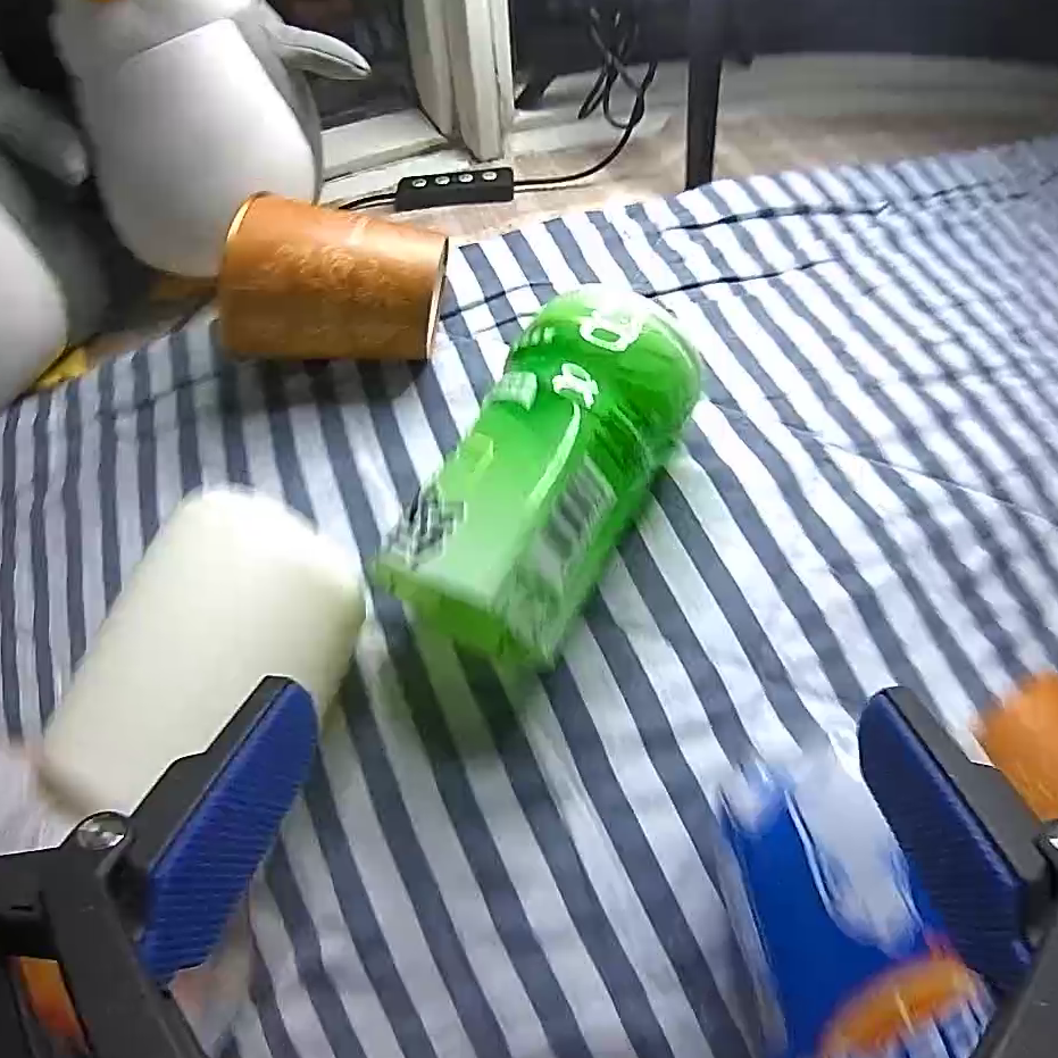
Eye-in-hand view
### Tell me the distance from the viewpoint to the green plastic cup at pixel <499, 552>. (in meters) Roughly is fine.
I'd say 0.18 m.

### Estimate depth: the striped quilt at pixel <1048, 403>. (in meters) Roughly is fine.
Looks like 0.28 m.

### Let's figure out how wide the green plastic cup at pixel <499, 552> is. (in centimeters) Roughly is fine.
It measures about 6 cm.

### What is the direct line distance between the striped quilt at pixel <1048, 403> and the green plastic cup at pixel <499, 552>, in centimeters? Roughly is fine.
Approximately 27 cm.

